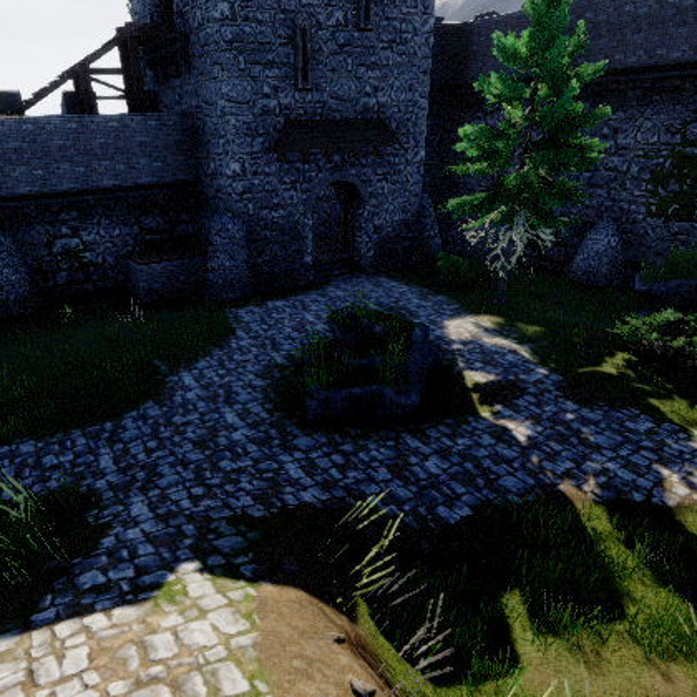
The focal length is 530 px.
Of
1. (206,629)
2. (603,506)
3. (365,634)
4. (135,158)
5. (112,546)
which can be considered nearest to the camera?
(206,629)

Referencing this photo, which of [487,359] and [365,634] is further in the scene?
[487,359]

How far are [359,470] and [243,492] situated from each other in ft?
7.66

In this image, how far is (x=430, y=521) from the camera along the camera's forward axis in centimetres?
877

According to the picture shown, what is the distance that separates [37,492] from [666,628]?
1004cm

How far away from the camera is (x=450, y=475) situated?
10.0m

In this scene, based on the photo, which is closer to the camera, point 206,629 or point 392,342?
point 206,629

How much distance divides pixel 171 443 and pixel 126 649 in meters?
6.77

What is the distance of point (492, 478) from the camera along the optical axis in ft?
33.1

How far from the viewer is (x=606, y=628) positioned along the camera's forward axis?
6737mm

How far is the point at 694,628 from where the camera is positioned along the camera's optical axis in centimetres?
676

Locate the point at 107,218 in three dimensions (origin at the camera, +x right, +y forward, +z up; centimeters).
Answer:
(-991, 2122, 525)

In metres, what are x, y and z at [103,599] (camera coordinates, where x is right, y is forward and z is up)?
(-2.45, 4.89, -2.52)

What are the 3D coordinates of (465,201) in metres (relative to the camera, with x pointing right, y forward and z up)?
(3.73, 18.47, 4.74)

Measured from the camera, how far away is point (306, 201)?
74.3 feet

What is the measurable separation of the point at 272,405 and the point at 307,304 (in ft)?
28.2

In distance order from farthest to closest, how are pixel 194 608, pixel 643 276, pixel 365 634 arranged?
pixel 643 276
pixel 365 634
pixel 194 608

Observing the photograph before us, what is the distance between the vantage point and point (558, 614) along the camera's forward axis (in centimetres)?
718

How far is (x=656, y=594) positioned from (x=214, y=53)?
65.7 ft

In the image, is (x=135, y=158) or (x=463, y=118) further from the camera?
(x=463, y=118)

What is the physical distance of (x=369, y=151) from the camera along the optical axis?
23.8 metres

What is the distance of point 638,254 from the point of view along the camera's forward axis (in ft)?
76.5

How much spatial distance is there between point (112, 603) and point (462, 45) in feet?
95.8
